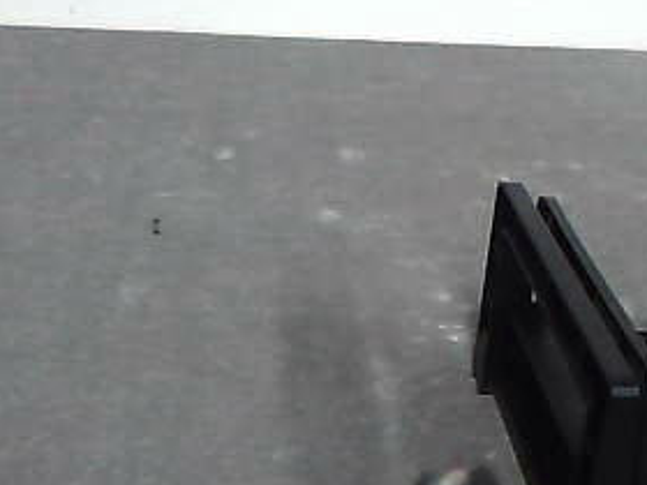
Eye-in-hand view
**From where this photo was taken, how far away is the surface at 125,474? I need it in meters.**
0.331 m

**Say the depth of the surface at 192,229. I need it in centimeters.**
47.4 cm

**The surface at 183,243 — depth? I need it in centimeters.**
46.3 cm

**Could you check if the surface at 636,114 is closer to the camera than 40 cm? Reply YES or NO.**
NO

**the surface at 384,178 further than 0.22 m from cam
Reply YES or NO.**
YES

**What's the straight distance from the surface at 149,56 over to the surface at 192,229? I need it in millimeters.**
235 mm

